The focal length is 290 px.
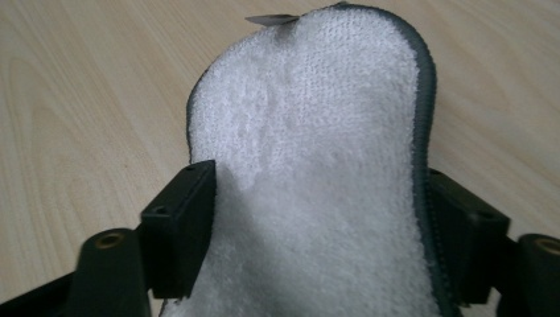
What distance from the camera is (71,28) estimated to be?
0.551 feet

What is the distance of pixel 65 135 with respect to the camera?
14.1 centimetres

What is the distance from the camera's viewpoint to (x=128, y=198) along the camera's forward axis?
0.125 metres

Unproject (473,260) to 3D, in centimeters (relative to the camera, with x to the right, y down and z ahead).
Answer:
(4.4, 2.3, 6.5)

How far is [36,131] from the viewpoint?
5.68 inches

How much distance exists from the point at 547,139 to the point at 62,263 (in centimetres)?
20.1

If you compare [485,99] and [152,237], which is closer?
[152,237]

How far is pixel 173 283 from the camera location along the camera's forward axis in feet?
0.228

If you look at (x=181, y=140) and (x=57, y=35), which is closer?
(x=181, y=140)

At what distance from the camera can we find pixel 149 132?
0.445 ft

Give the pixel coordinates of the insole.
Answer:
(317, 151)

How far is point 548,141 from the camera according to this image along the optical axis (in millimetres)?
111

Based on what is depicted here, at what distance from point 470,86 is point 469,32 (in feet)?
0.099

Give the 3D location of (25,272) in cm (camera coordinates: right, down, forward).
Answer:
(-10.5, 4.8, 11.9)

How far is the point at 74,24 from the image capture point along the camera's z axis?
16.9 cm

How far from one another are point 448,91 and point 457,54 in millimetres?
21

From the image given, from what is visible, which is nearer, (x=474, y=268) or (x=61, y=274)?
(x=474, y=268)

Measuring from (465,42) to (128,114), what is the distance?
163 millimetres
